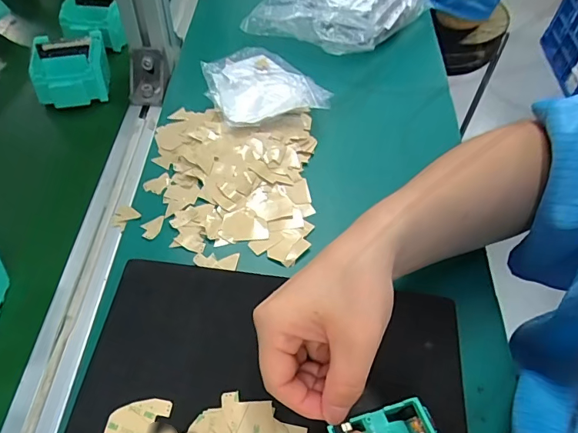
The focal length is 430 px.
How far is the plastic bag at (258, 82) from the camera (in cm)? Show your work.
Opposite edges: (223, 118), (330, 92)
Actual size ≈ 11.6 cm
Apparent size = √((330 - 223)² + (118 - 92)²) = 110 px
Distance from the camera = focal length × actual size / apparent size = 430 × 11.6 / 110 = 45.3 cm
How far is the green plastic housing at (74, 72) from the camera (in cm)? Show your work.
Opposite edges: (28, 72), (109, 72)
Actual size ≈ 8.8 cm
Apparent size = 109 - 28 = 81 px
Distance from the camera = focal length × actual size / apparent size = 430 × 8.8 / 81 = 46.7 cm
